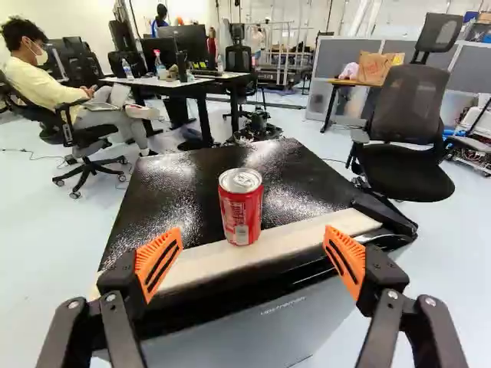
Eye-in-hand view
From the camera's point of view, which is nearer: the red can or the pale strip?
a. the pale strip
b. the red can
b
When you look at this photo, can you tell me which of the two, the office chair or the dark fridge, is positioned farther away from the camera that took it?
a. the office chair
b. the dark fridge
a
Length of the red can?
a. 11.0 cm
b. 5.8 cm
a
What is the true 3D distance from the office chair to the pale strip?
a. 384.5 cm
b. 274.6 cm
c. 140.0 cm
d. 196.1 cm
c
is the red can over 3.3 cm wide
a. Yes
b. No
a
